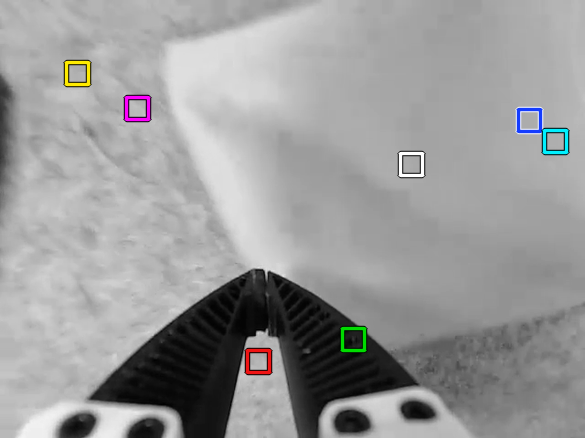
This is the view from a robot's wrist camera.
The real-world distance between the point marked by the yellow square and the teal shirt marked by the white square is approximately 144 mm.
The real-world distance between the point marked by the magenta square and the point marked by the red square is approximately 125 mm.
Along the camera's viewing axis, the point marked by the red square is 193 mm out.
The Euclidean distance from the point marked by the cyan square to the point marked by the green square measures 136 mm.
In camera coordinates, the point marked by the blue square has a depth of 171 mm.
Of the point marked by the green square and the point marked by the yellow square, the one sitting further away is the point marked by the yellow square.
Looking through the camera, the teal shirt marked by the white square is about 175 mm away.
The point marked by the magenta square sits 175 mm from the camera.
